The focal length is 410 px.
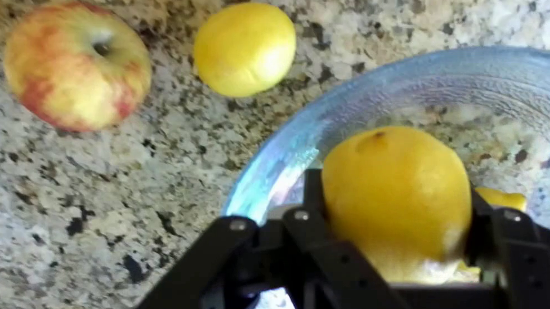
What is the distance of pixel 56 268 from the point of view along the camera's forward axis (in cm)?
41.2

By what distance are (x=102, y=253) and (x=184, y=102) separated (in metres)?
0.175

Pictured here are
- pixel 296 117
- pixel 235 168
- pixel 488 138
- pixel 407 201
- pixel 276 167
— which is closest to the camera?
pixel 407 201

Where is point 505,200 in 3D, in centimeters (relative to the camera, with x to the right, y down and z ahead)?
(16.2, 3.3, 27.4)

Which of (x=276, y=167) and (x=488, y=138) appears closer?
(x=276, y=167)

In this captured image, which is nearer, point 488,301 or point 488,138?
point 488,301

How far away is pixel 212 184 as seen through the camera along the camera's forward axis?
35.2cm

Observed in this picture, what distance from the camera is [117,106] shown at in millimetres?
268

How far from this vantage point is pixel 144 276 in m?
0.401

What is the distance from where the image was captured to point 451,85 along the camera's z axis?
0.242m

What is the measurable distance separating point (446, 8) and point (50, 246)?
398 mm

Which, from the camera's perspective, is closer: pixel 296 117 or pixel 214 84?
pixel 296 117

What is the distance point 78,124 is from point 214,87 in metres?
0.087

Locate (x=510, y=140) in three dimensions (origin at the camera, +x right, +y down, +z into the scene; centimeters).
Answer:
(17.8, -1.1, 29.7)

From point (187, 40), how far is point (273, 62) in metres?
0.085

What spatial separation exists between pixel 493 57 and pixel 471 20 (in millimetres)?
95

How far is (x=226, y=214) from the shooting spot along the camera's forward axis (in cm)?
23.9

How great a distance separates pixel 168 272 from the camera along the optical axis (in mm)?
99

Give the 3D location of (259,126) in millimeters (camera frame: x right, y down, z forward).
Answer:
(-12, -22, 327)

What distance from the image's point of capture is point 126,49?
0.275m

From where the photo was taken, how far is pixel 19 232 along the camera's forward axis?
0.400 m

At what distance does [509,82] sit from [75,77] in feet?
0.824

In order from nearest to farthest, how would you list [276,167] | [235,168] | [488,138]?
[276,167] → [488,138] → [235,168]
